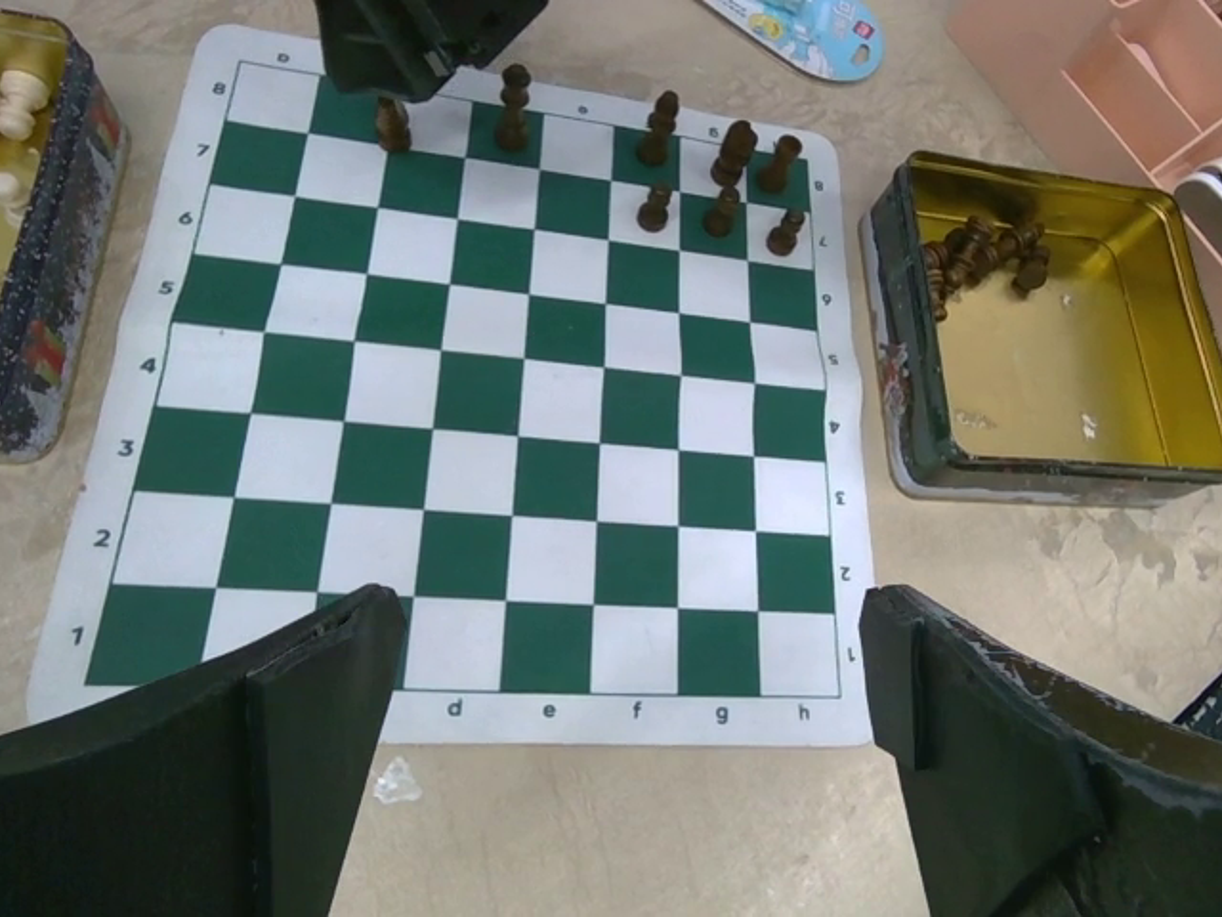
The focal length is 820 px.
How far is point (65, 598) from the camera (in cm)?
30.3
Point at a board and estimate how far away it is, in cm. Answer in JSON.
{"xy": [478, 400], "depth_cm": 36.9}
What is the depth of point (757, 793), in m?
0.343
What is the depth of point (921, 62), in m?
0.520
